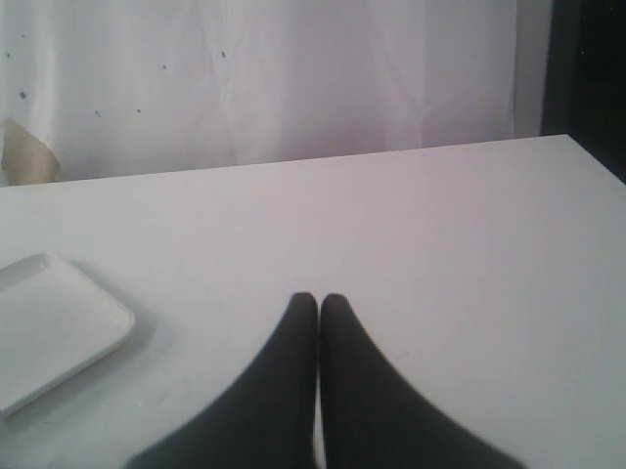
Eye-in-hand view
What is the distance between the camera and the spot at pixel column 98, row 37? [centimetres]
Approximately 69.0 centimetres.

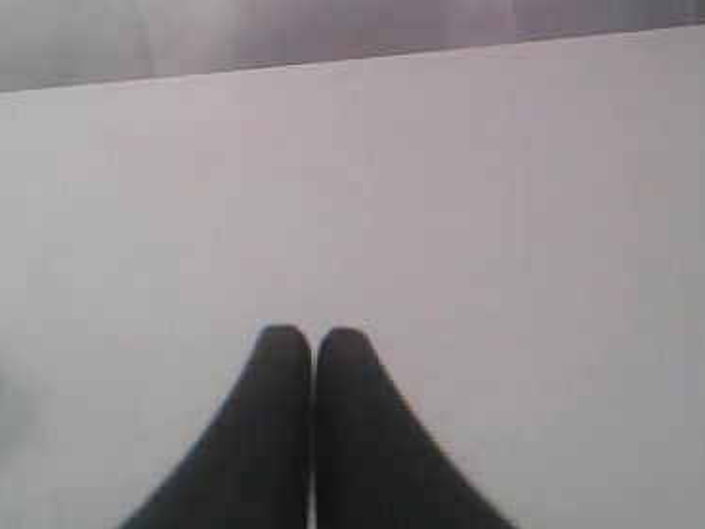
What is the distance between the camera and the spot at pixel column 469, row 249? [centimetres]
Approximately 49.0 centimetres.

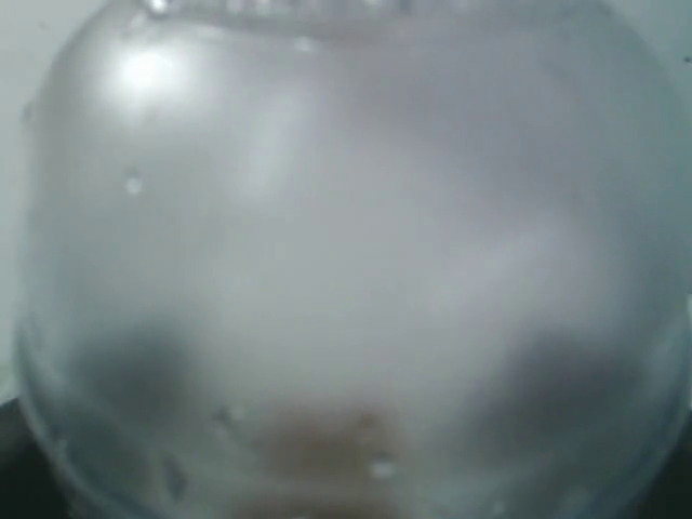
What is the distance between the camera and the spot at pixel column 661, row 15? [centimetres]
Approximately 34.8 centimetres.

